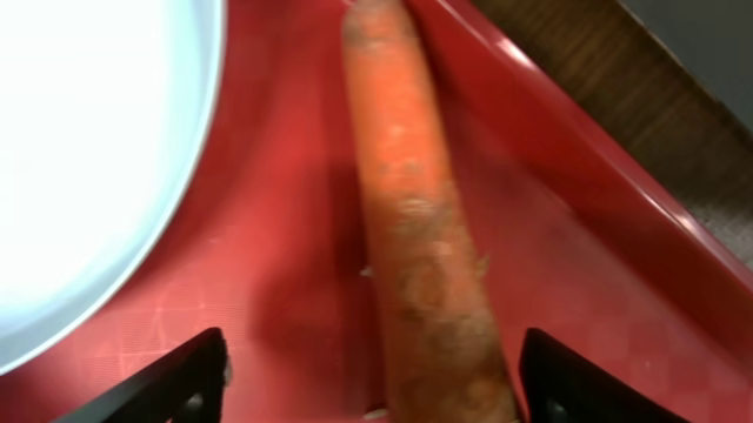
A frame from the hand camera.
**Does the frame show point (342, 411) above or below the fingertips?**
Point (342, 411) appears below the fingertips in the frame.

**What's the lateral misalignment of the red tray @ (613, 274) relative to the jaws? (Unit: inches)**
2.7 in right, more or less.

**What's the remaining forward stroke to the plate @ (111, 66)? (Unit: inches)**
1.3 in ahead.

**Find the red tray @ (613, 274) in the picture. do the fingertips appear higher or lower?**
The fingertips are lower in the picture.

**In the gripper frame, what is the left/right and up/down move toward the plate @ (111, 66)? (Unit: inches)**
The gripper should go 2.7 in left and 2.5 in up.

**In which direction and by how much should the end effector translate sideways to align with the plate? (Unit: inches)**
That's 2.7 in left.

